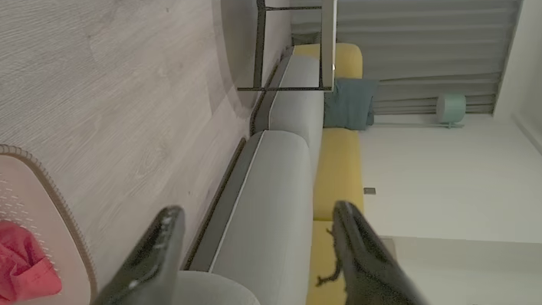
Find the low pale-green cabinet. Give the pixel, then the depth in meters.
Not visible.

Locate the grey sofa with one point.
<284, 156>

